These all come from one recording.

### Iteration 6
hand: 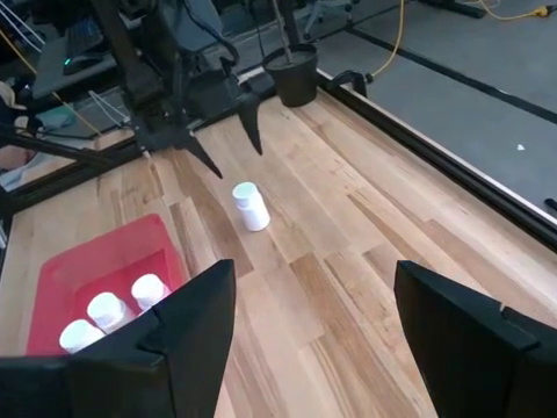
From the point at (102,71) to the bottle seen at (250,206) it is 900 mm.
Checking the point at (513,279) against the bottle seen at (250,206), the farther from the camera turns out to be the bottle seen at (250,206).

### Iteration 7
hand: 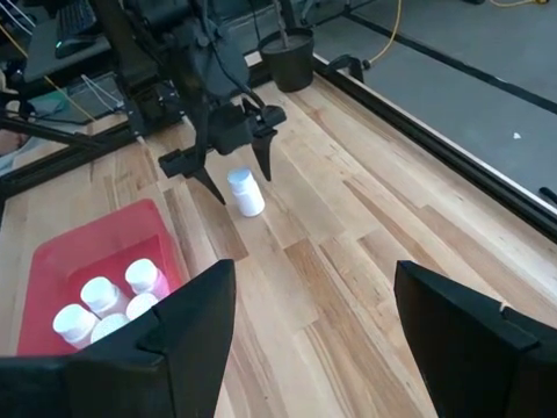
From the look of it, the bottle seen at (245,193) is 548 mm from the camera.
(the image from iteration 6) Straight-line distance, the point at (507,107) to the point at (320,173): 1828 mm.
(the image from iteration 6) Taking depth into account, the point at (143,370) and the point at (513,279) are 471 mm apart.

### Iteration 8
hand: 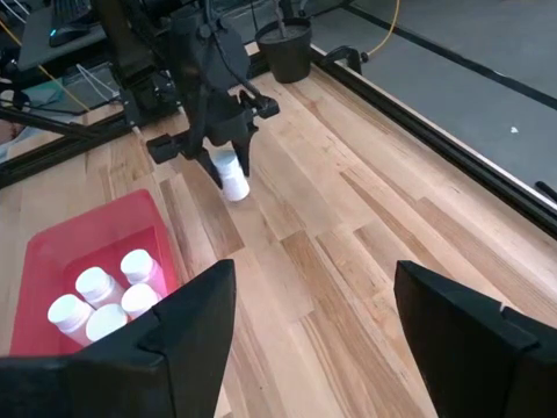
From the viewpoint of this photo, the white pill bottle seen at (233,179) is 539 mm away.

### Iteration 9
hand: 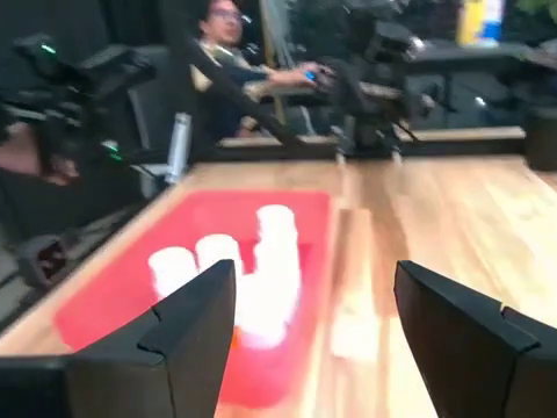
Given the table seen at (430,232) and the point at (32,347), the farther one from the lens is the table seen at (430,232).
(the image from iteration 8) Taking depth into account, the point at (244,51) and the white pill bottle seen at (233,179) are 190 mm apart.
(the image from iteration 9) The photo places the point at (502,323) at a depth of 66 mm.
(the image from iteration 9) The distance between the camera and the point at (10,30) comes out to 1806 mm.
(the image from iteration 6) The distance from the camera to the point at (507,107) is 1976 mm.
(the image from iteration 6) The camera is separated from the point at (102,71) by 1164 mm.
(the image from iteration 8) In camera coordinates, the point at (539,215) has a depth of 438 mm.
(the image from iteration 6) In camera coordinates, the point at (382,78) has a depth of 2540 mm.
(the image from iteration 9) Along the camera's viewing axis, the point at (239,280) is 292 mm out.
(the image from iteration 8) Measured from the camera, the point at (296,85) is 798 mm away.
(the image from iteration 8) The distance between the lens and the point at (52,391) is 36 mm.
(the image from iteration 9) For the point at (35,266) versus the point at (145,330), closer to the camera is the point at (145,330).
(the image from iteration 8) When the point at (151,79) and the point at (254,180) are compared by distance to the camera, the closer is the point at (254,180).
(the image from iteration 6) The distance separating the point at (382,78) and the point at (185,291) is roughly 2718 mm.
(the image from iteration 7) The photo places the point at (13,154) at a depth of 908 mm.
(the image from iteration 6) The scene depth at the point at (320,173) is 644 mm.
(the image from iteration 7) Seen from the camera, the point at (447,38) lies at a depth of 2537 mm.
